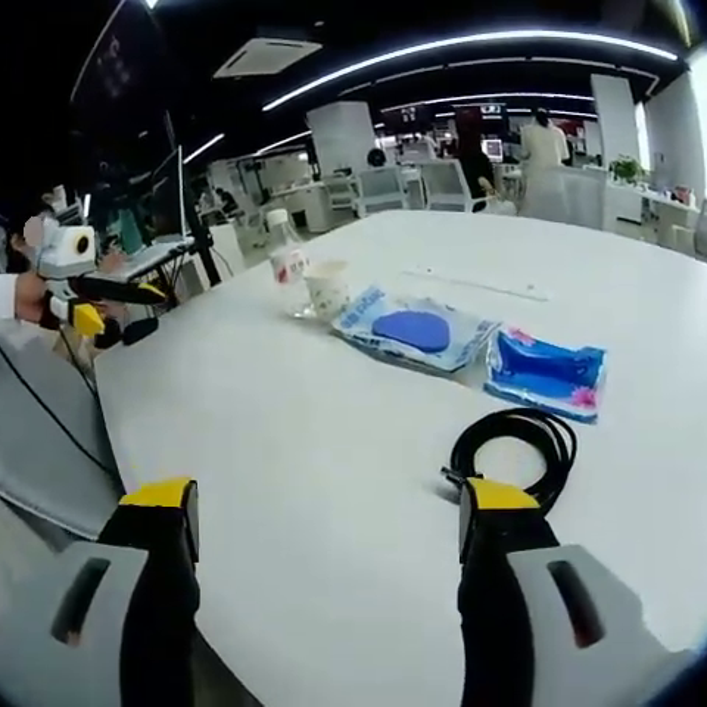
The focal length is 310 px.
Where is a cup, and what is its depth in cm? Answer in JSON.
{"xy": [324, 279], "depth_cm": 42.3}
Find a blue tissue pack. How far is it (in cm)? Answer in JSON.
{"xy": [539, 374], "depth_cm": 26.8}
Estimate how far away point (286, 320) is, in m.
0.522
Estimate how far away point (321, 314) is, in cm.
46.4
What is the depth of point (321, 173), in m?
5.441
